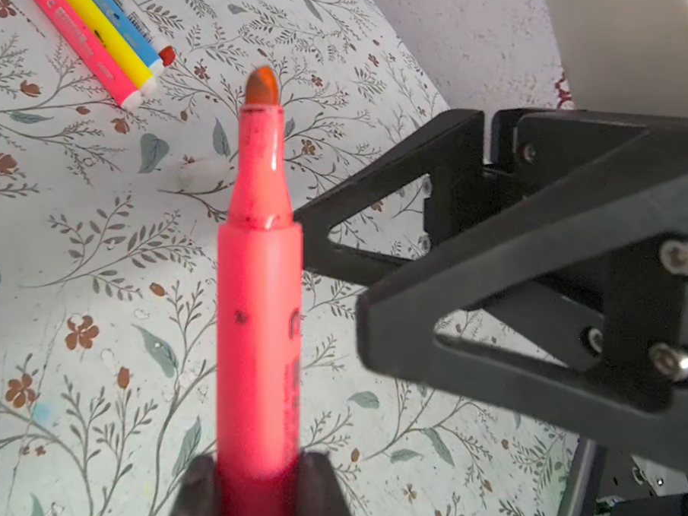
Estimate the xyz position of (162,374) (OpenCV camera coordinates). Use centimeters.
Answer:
(-9.5, 5.5, 26.0)

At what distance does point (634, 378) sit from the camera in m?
0.129

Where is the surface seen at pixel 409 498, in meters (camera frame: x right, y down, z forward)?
(0.036, 0.136, 0.344)

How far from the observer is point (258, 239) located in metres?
0.085

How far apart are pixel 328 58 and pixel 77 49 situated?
0.273 metres

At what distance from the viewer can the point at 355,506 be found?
0.313 meters

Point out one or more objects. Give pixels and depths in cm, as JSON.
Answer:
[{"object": "pink-red pen", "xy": [259, 308], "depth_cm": 8.6}]

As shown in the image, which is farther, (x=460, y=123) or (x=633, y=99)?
(x=460, y=123)

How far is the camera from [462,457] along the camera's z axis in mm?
393

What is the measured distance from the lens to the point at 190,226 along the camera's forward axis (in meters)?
0.309

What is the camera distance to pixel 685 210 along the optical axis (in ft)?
0.358

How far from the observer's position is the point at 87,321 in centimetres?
24.3

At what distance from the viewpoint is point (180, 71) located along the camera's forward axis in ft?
1.174

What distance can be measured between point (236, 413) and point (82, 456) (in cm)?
17.4

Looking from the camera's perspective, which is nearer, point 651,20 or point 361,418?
point 651,20

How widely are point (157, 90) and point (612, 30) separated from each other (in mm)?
284

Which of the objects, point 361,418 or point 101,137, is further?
point 361,418

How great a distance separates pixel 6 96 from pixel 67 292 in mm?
115
